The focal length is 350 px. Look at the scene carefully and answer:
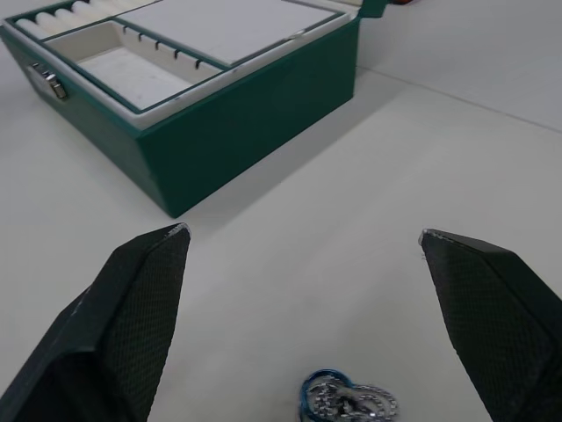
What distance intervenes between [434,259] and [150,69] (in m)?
0.237

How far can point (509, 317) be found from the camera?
0.065m

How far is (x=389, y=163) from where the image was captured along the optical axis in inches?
8.31

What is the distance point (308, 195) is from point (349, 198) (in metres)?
0.023

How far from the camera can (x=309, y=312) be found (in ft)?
0.478

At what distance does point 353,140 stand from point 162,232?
0.561ft

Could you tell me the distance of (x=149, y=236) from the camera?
0.276ft

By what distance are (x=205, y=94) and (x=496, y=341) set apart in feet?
0.511

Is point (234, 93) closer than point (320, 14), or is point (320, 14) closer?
point (234, 93)

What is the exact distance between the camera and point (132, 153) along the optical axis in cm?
17.3

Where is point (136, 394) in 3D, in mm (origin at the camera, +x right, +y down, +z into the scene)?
(-27, 35, 64)

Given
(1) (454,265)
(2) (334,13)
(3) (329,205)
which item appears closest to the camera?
(1) (454,265)

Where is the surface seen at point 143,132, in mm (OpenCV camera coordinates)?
(-63, -35, 156)

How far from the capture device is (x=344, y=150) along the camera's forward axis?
0.730 ft

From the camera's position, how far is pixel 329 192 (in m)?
0.198

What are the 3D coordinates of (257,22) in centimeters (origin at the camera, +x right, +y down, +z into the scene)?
(-1.5, -12.1, 22.1)

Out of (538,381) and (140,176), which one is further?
(140,176)

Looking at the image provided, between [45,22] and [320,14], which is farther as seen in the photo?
[45,22]

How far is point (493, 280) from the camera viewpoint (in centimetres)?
7.0

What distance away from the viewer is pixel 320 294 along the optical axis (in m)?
0.150

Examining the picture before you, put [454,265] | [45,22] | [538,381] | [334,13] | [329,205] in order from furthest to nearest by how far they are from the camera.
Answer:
[45,22]
[334,13]
[329,205]
[454,265]
[538,381]

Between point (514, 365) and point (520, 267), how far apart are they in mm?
19

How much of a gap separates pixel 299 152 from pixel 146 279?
6.64 inches
